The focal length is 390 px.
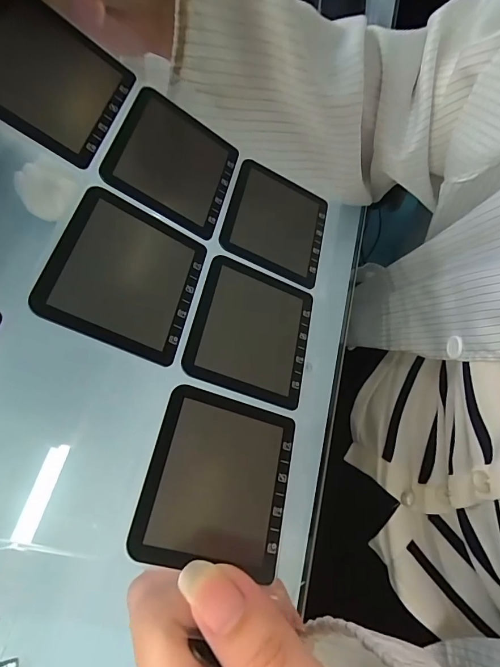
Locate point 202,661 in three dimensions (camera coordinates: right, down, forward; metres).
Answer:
(-0.013, 0.091, 0.107)

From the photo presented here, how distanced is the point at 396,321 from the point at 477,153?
15.5cm

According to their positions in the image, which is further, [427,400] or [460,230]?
[427,400]

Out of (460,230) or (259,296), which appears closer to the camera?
(259,296)

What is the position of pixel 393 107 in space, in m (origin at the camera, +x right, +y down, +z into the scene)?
(0.103, -0.162, 0.276)

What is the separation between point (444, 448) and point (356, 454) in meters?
0.08

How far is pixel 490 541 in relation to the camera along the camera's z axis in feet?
0.89

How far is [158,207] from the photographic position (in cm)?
15.5

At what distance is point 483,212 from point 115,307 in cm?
24.9

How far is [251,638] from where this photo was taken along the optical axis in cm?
10.6

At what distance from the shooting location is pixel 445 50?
0.856 feet

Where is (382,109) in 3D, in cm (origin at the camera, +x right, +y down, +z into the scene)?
(9.3, -15.8, 27.2)

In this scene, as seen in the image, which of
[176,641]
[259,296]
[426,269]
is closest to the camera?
[176,641]

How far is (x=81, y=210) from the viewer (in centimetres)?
14.3

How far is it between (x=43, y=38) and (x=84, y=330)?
125 millimetres

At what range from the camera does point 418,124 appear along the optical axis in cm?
27.0

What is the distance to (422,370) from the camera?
0.35 m

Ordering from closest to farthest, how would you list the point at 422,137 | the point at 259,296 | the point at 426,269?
1. the point at 259,296
2. the point at 422,137
3. the point at 426,269

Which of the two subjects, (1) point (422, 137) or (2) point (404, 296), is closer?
(1) point (422, 137)

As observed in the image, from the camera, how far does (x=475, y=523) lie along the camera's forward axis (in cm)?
27.7

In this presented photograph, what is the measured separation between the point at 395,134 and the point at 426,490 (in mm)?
273

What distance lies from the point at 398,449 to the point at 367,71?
294 millimetres

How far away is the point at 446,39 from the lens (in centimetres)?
26.2
